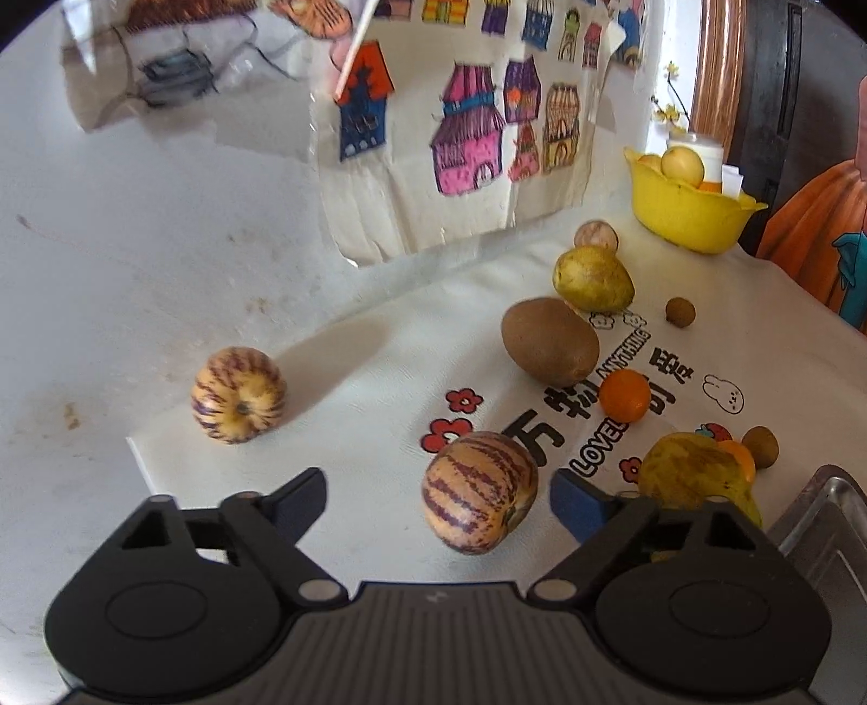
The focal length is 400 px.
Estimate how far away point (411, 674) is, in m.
0.04
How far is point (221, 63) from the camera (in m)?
0.14
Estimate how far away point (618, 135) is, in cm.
44.8
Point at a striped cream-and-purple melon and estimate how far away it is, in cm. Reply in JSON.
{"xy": [478, 490], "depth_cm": 14.7}
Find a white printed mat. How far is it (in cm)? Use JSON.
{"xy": [759, 347], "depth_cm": 30.1}
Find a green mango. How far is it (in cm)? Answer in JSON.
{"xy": [593, 278], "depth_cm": 29.1}
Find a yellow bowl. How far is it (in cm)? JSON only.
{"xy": [694, 217], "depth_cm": 39.7}
